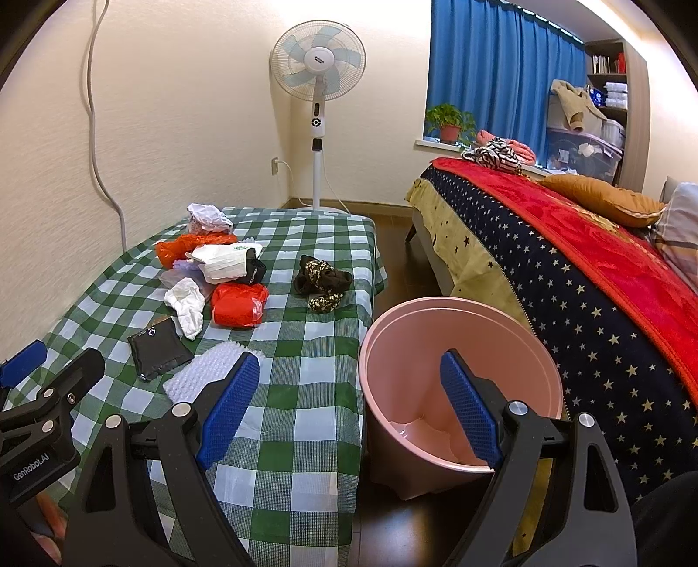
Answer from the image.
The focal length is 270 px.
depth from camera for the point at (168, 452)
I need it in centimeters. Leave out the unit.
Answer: 5.0
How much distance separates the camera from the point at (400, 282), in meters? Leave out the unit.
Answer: 1.079
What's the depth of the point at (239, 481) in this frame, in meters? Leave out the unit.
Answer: 0.146
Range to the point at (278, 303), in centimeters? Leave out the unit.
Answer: 33.1
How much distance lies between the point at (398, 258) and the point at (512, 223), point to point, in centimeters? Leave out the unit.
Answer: 85.3
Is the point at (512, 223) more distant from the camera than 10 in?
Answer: Yes
